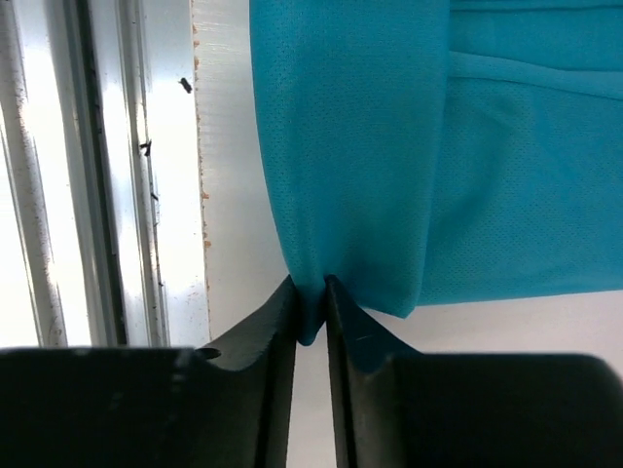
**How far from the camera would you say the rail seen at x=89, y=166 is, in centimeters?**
About 14 cm from the camera.

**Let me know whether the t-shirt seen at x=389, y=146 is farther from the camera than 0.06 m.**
yes

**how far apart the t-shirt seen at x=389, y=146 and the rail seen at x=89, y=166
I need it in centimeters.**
11 cm

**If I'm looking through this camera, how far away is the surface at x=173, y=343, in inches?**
Roughly 7 in.

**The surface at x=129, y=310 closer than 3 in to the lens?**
no

